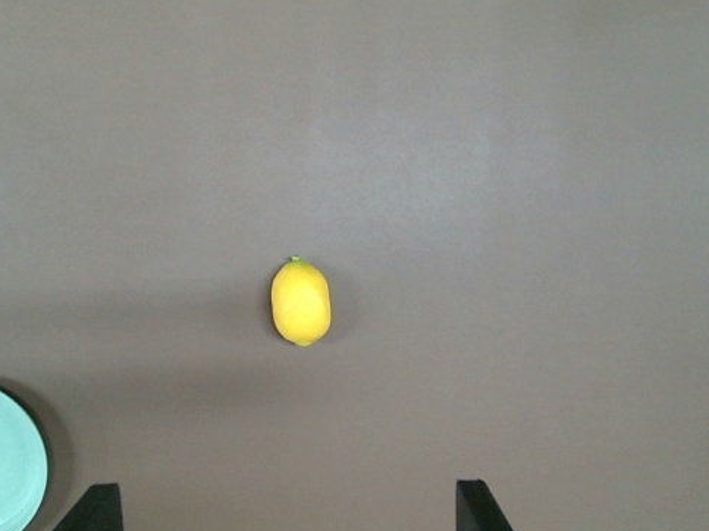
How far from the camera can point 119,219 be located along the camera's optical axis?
59.1 cm

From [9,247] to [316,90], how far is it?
36.4cm

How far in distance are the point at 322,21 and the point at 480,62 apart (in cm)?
17.2

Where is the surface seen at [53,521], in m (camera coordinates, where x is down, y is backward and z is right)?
(0.287, -0.608, -0.337)

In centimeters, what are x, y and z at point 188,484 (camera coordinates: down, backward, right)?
(24.6, -61.8, -18.5)

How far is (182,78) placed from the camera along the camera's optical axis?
58.5 centimetres

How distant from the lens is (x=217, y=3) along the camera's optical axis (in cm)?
58.3

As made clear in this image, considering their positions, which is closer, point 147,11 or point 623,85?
point 147,11

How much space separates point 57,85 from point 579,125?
1.805 feet

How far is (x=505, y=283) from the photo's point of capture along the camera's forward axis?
630mm

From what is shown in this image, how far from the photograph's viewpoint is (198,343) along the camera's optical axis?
608mm

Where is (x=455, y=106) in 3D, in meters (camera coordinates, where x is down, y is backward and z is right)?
(-0.168, -0.611, 0.106)

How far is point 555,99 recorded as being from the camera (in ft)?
2.03

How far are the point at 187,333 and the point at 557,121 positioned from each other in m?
0.46

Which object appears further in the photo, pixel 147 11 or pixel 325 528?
pixel 325 528

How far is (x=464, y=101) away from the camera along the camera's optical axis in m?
0.61

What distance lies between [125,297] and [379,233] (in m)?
0.28

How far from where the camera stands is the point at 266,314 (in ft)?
2.01

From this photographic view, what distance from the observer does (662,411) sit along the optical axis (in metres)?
0.66

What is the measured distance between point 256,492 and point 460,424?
0.791ft

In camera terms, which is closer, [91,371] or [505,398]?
[91,371]
